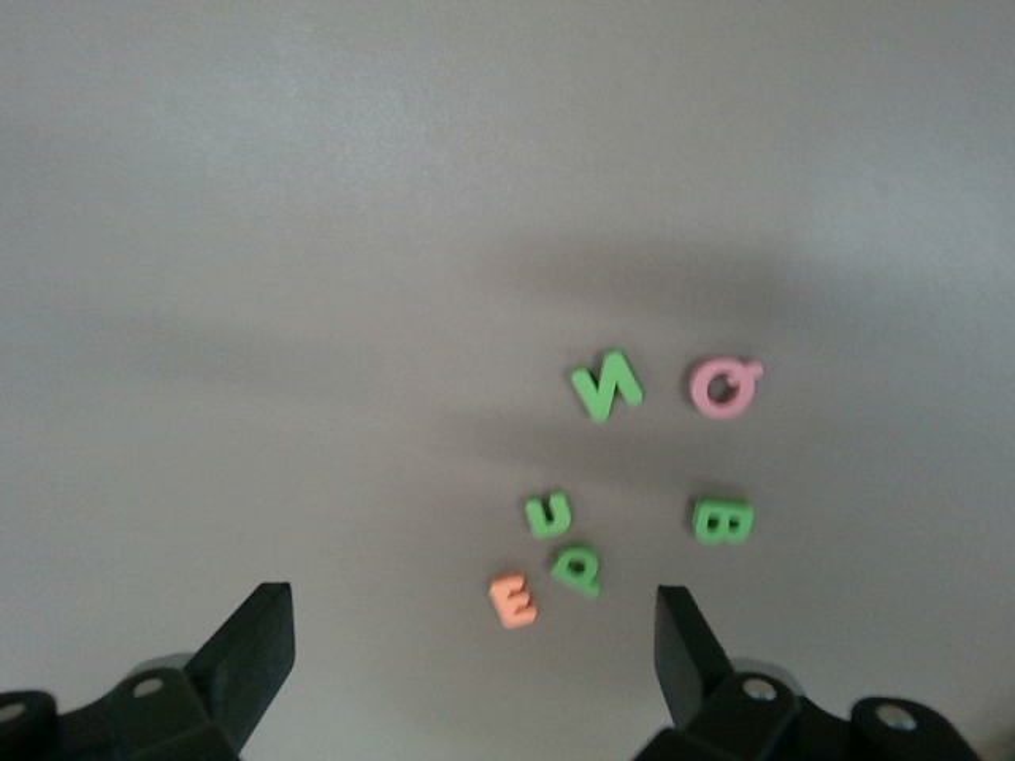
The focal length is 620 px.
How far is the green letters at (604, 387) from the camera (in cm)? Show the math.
Actual span ~ 3.2 cm
Opposite edges: (581, 400), (633, 373)
Apparent span = sqrt((633 - 581)**2 + (400 - 373)**2) = 59 px
Distance from the camera = focal length * actual span / apparent span = 620 * 3.2 / 59 = 33.6 cm
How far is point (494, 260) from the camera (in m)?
0.323
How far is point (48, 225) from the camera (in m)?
0.327
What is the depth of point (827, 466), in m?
0.348
